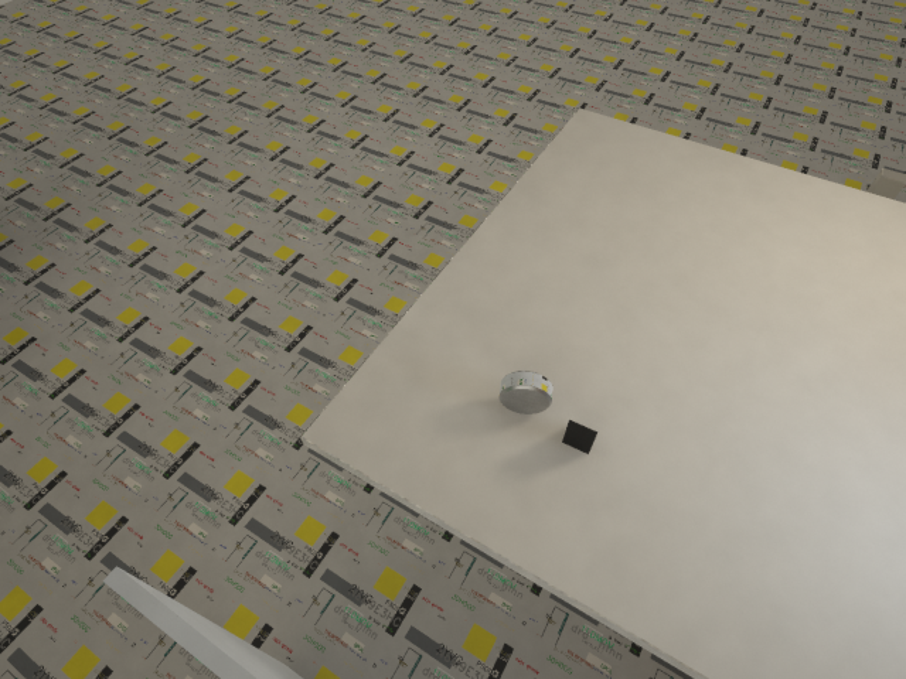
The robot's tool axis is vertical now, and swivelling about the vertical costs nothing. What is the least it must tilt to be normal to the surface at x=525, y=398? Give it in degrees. 90
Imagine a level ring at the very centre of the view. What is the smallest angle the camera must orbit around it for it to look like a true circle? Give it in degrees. 37
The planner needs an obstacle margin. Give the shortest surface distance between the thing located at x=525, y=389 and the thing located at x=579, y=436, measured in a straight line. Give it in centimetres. 4.1
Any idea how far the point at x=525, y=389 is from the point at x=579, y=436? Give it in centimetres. 10.9
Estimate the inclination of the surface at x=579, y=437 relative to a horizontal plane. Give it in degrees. 90
